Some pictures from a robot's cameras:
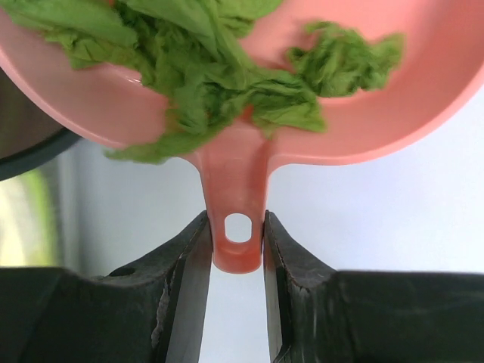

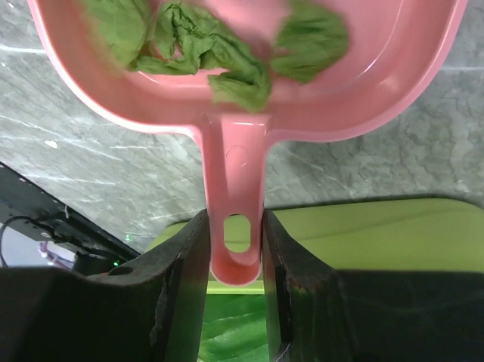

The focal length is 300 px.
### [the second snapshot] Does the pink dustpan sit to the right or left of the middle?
Right.

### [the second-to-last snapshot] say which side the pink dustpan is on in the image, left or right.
Left.

